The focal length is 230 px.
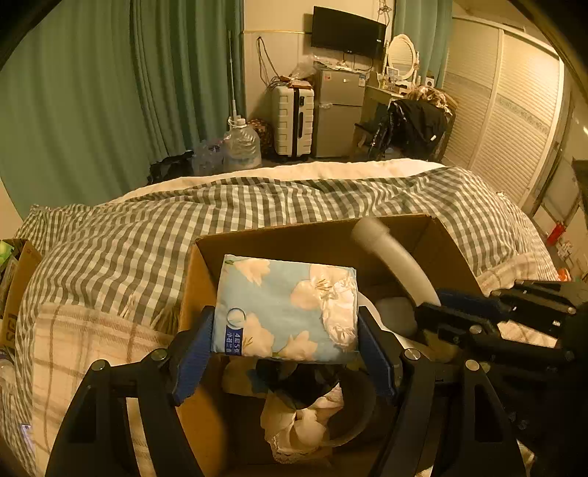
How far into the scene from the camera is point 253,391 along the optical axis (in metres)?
0.149

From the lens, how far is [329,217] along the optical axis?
12.89 inches

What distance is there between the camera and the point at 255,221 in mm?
300

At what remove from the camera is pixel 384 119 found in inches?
41.81

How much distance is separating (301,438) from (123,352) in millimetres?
163

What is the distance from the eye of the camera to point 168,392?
0.057 meters

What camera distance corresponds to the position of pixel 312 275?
0.371 feet

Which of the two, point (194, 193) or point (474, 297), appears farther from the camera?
point (194, 193)

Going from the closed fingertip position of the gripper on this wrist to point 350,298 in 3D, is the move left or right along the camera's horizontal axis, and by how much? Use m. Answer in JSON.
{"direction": "right", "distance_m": 0.033}

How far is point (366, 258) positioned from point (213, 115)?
6.791ft

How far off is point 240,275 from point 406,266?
0.101 metres

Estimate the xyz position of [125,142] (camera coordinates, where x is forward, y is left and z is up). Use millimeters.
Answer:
(1173, 1134, 774)

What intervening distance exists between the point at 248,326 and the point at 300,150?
1846 mm

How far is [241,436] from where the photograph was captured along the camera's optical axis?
14.7 cm

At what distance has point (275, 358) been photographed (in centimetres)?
9.8

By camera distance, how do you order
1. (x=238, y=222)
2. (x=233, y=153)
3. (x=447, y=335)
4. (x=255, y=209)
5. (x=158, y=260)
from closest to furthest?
(x=447, y=335) → (x=158, y=260) → (x=238, y=222) → (x=255, y=209) → (x=233, y=153)

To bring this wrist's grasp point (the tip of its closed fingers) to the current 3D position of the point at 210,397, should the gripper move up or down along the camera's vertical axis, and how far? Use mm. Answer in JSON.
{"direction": "down", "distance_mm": 70}

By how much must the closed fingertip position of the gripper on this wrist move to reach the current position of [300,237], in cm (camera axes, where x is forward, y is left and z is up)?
(4.6, -1.2, 4.5)

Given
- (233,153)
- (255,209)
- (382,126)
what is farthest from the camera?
(233,153)

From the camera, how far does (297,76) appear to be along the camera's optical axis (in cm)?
147.0

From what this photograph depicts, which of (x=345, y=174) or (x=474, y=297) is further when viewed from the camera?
(x=345, y=174)

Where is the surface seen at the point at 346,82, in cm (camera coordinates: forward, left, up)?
(136.1, -47.7, 132.9)

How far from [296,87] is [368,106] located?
72.0 cm

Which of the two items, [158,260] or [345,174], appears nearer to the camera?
[158,260]

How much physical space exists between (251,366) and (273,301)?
0.281 ft

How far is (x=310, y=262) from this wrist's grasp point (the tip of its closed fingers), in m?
0.075

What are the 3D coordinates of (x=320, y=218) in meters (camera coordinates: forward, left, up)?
(0.318, -0.050, 0.047)
